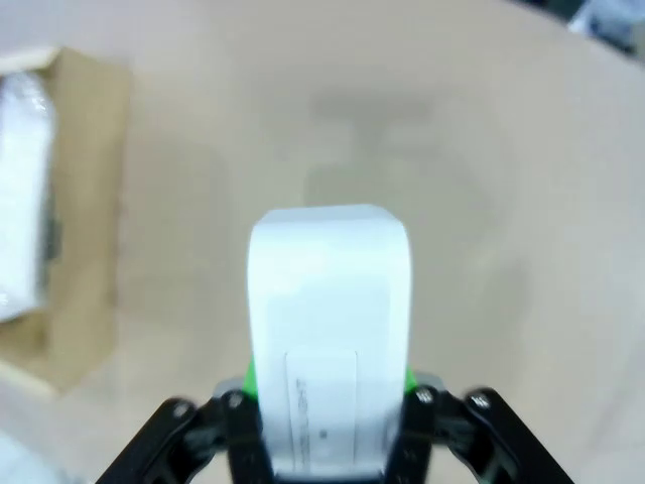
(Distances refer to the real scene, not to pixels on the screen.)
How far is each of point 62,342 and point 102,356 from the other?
0.207 ft

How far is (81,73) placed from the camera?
0.179m

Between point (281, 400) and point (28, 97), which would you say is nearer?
point (281, 400)

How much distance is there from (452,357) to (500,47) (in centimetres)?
24.1

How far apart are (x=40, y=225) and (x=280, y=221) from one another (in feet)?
0.650

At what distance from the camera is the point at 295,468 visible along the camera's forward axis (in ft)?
0.347

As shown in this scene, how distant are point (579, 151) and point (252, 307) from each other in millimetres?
273

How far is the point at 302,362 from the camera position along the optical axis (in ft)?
0.321

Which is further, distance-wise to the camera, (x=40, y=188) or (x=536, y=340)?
(x=536, y=340)

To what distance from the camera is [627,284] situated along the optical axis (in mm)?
253

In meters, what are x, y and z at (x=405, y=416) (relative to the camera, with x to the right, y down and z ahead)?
(0.023, 0.048, 0.096)

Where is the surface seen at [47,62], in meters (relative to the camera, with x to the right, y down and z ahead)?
(-0.160, -0.109, 0.149)

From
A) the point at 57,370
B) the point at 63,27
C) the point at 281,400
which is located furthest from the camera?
the point at 63,27

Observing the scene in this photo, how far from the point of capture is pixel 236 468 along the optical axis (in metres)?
0.080

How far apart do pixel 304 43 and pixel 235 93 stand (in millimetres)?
59

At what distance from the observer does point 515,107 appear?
0.227 m

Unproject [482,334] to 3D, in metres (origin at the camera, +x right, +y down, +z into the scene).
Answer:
(0.126, 0.067, 0.268)

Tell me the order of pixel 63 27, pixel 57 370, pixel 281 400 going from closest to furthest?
1. pixel 281 400
2. pixel 57 370
3. pixel 63 27

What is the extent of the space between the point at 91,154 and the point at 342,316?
221 mm

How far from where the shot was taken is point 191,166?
0.818ft

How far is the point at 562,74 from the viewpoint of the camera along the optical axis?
0.218 m

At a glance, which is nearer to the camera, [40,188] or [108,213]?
[40,188]

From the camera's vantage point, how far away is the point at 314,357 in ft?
0.320
